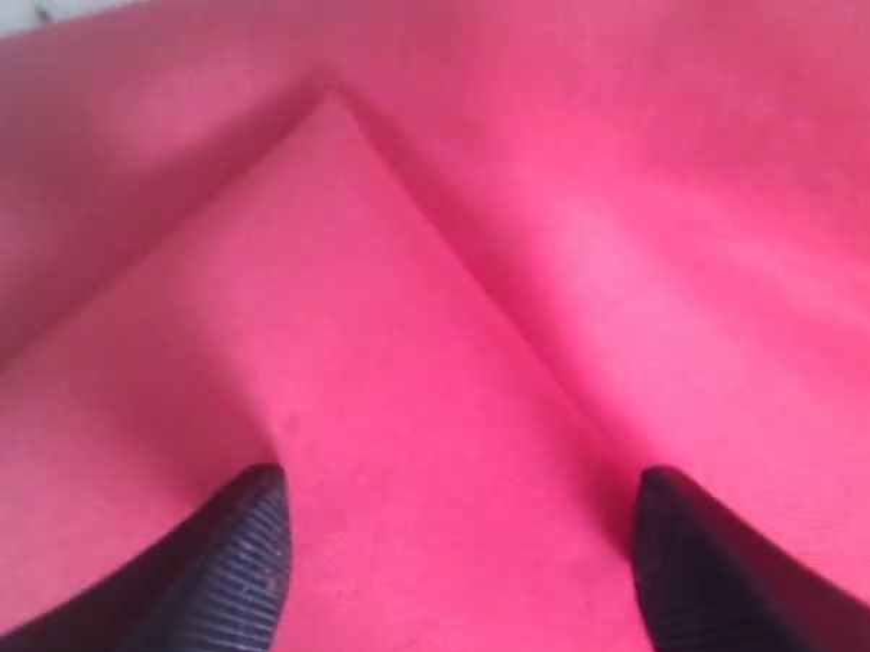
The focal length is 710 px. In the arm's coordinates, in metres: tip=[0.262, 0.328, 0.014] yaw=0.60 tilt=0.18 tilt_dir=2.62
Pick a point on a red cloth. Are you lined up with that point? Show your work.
Red cloth: at (470, 260)
Going straight down, the gripper lands at: (473, 474)
Error right in the picture ~ -0.002 m
Error up in the picture ~ 0.040 m
Picture right, in the arm's axes = (cos(yaw), sin(yaw)) = (cos(0.60), sin(0.60)) = (0.825, 0.565)
Picture up, in the arm's axes = (-sin(yaw), cos(yaw)) = (-0.565, 0.825)
Move = error right * picture right + error up * picture up = -0.002 * (0.825, 0.565) + 0.040 * (-0.565, 0.825) = (-0.024, 0.032) m
New position = tip + move = (0.262, 0.328) + (-0.024, 0.032) = (0.238, 0.360) m
Distance to move = sqrt((-0.024)**2 + 0.032**2) = 0.040 m
Lined up (within 0.02 m)? 0.040 >= 0.02, so no
